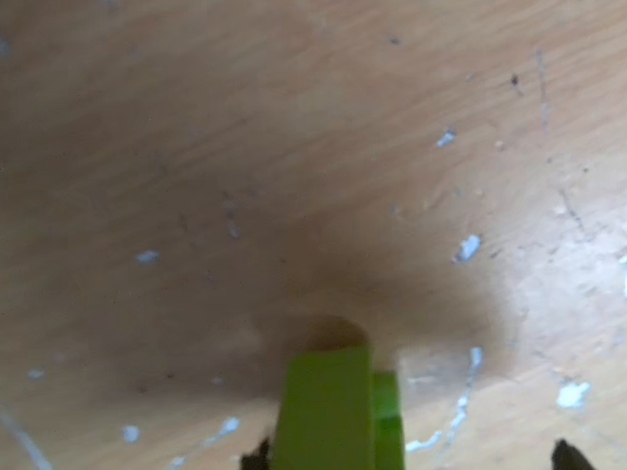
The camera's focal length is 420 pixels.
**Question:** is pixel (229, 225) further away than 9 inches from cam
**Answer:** no

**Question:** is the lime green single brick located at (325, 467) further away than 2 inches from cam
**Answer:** yes

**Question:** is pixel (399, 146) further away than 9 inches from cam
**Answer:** no

